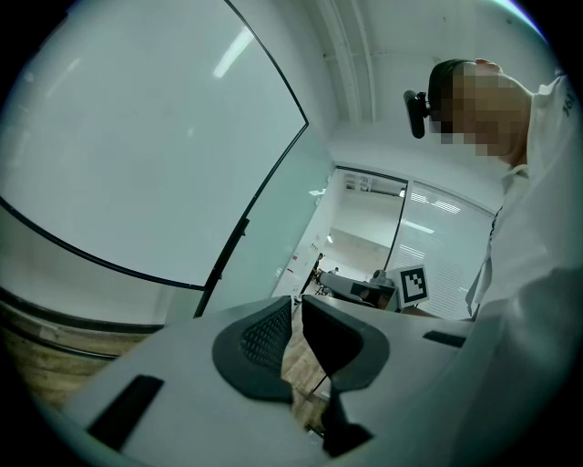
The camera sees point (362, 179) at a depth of 2.68m.
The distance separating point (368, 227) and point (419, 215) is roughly 1.82m.
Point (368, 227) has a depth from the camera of 2.80m.
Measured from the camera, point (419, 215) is 1.04m away.
